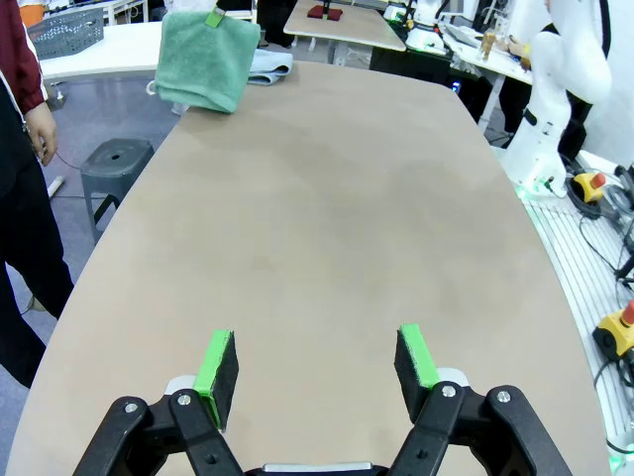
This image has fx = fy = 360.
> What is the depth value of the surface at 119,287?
Depth: 33.8 centimetres.
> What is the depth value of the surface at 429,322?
Depth: 35.6 centimetres.
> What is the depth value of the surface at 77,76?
Depth: 80.0 centimetres.
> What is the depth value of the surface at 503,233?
Depth: 47.2 centimetres.
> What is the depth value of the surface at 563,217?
Depth: 77.5 centimetres.
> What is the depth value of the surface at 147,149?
Depth: 130.1 centimetres.
